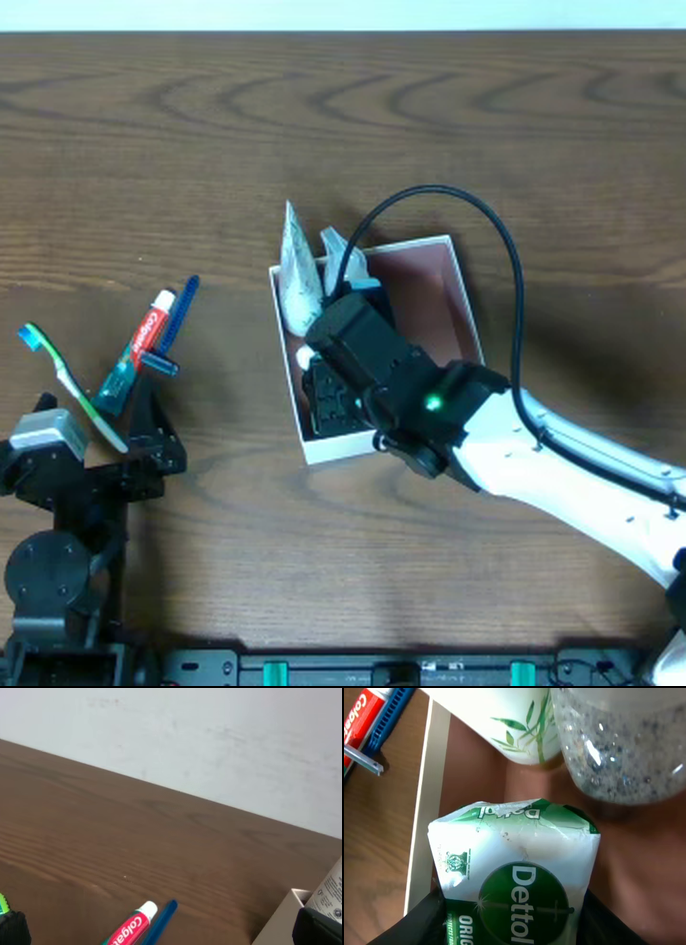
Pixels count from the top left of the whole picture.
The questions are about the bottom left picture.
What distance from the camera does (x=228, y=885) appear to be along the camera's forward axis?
0.401 m

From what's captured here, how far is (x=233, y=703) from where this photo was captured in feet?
1.769

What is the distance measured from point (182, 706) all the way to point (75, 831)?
31.9 cm

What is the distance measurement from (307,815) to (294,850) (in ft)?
0.432

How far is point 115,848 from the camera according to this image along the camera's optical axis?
39.5 cm

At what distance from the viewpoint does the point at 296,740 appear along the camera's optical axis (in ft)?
1.848

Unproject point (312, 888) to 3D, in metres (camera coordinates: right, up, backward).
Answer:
(0.226, -0.115, -0.455)

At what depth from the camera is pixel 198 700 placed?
0.539m

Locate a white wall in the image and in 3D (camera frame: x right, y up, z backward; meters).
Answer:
[222, 721], at (0.099, 0.184, -0.555)

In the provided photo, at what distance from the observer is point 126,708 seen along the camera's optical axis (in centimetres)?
55.5

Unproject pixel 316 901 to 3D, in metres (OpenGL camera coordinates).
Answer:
(0.127, -0.075, -0.250)

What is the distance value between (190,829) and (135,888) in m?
0.191

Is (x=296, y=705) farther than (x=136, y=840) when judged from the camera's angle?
Yes

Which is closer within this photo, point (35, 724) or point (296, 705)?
point (296, 705)

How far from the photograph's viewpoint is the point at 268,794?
2.039 ft

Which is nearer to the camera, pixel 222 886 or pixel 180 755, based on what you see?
pixel 222 886

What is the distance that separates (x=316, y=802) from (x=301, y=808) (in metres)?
0.031

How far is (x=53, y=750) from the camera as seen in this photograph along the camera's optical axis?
1.987 ft
